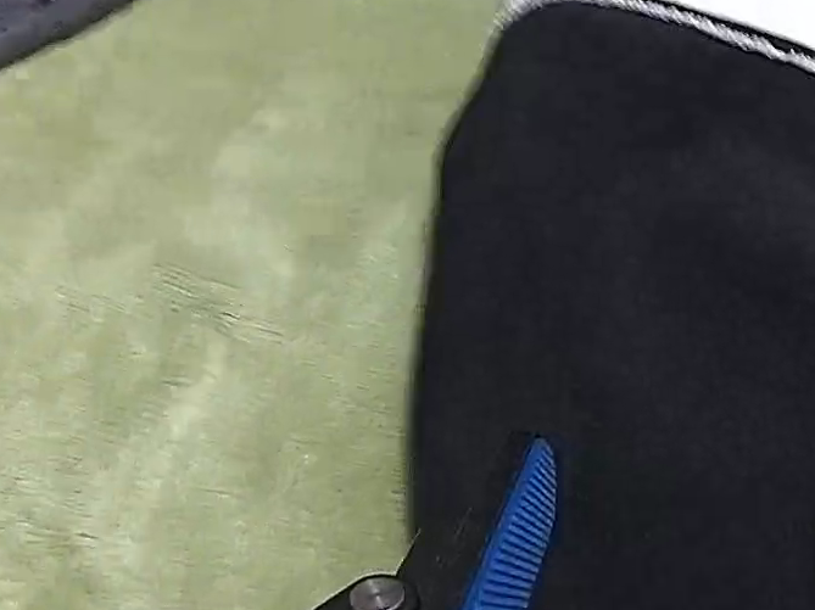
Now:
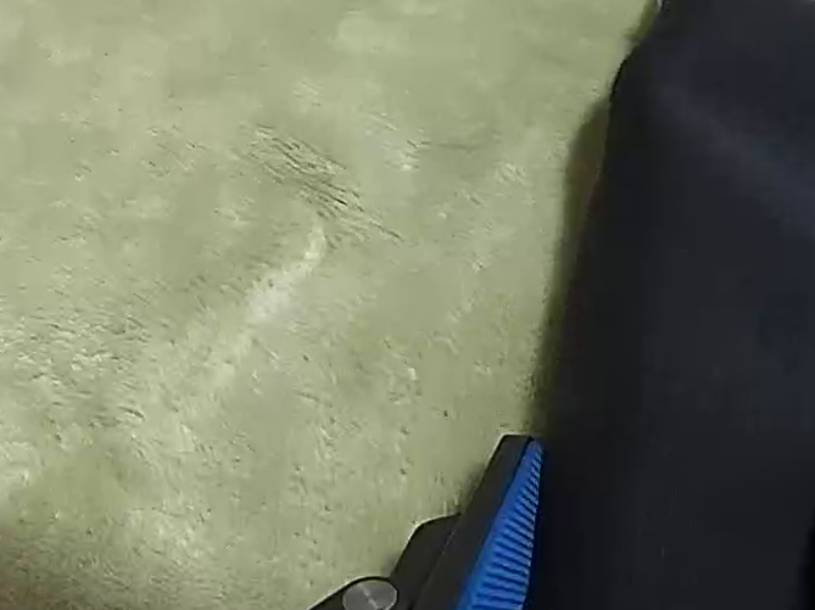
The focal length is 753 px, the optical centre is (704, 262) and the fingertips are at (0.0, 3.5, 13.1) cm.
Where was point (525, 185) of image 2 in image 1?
[392, 261]
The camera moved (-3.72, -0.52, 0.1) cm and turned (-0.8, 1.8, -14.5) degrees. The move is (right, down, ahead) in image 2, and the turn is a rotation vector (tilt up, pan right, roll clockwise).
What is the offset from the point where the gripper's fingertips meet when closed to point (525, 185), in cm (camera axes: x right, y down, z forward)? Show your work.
Same point in image 1: (392, 261)
Lens distortion: too large to triangulate
Estimated depth ~ 16.6 cm
Right of the camera = (x - centre x) * depth / focal length = (525 - 704) * 16.6 / 753 = -3.9 cm
Down from the camera = (y - centre y) * depth / focal length = (185 - 262) * 16.6 / 753 = -1.7 cm
Offset = (right, down, depth) - fingertips = (-3.9, -1.7, 16.6) - (0.0, 3.5, 13.1) = (-3.9, -5.2, 3.5) cm
Between the fingers? no
